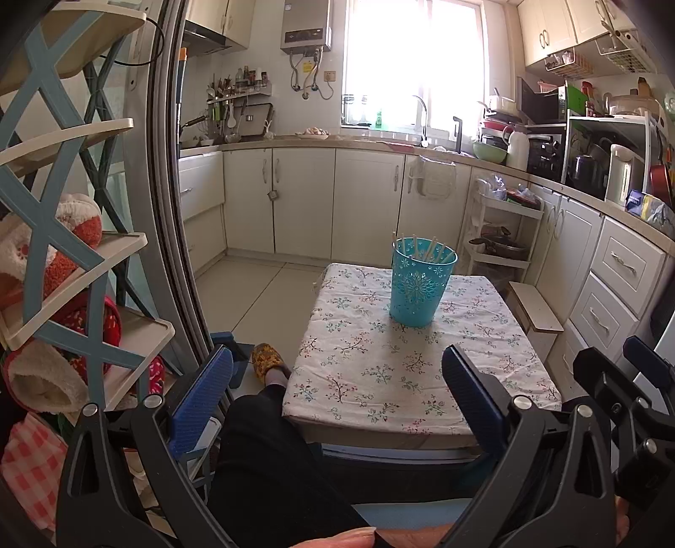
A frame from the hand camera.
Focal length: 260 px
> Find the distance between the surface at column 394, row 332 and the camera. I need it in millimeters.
I'd say 509 millimeters.
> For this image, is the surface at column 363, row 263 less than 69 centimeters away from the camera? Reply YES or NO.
NO
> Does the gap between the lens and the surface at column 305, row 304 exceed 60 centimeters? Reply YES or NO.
YES
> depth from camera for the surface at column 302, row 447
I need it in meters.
About 0.312 meters.
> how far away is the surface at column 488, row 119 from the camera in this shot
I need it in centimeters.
The depth is 124.0 centimeters.
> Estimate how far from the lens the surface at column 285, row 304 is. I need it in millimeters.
Close to 1296 millimeters.
